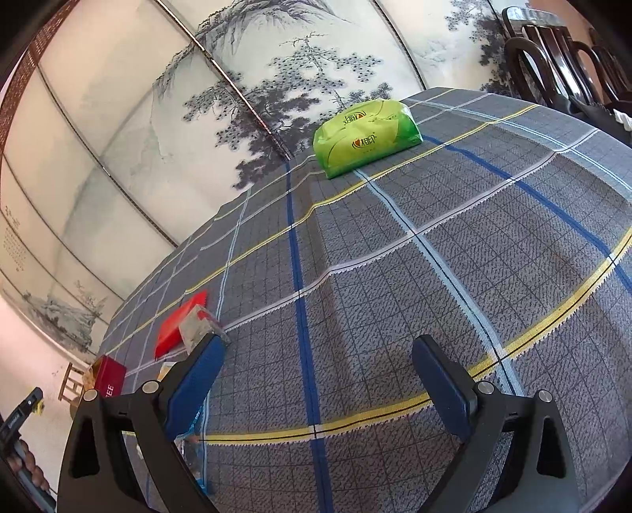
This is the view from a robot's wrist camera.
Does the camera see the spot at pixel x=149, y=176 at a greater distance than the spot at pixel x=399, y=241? Yes.
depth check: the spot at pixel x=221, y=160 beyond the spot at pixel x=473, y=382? Yes.
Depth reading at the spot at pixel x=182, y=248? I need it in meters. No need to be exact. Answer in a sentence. The spot at pixel x=182, y=248 sits 0.55 m from the camera.
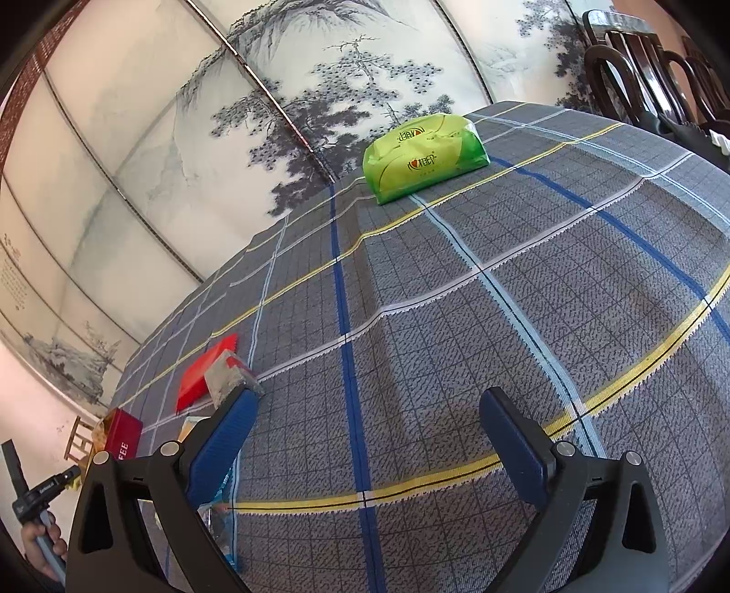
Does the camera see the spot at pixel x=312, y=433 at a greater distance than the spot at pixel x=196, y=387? No.
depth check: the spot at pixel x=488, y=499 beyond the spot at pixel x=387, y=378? No.
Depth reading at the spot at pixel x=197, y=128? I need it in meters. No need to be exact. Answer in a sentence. The spot at pixel x=197, y=128 sits 0.48 m from the camera.
